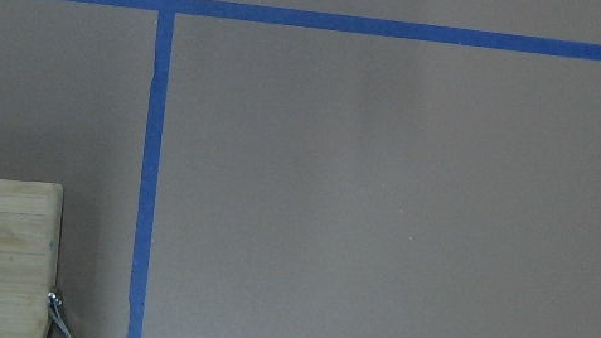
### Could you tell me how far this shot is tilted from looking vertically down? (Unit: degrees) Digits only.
9

